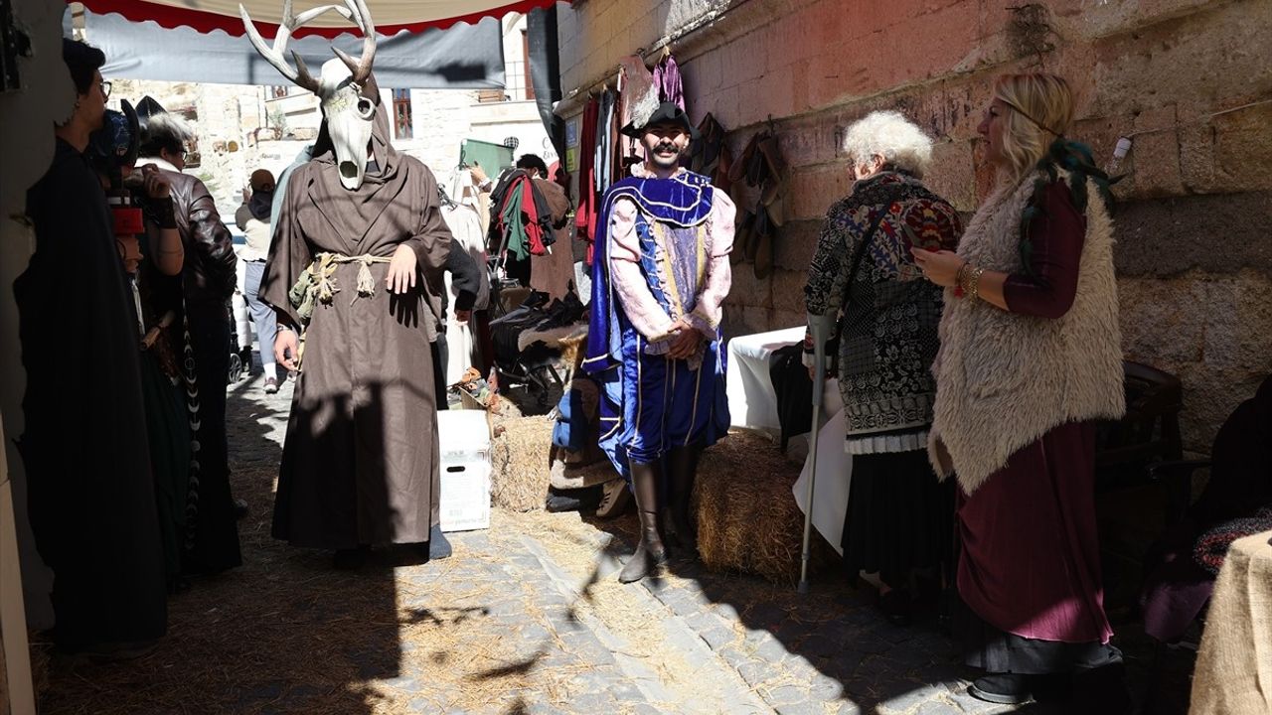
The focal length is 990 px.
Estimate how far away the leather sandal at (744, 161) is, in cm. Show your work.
Opposite edges: (760, 134), (730, 179)
Physical size ≈ 37.6 cm
Size in the image = √((760 − 730)² + (179 − 134)²) = 54 px
Depth = focal length × physical size / size in the image = 990 × 37.6 / 54 = 689.3 cm
